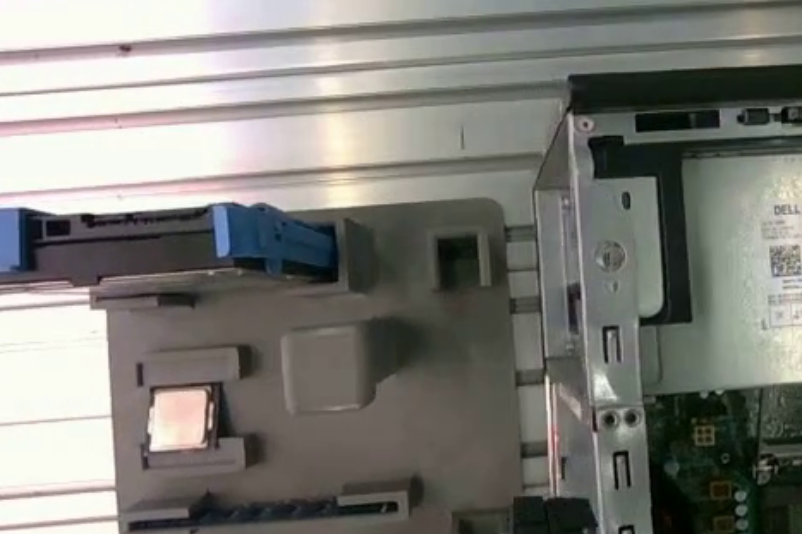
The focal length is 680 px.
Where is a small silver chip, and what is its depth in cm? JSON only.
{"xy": [181, 412], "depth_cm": 35.6}
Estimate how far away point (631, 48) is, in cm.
38.8
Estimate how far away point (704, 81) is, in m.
0.21
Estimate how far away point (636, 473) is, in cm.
20.6
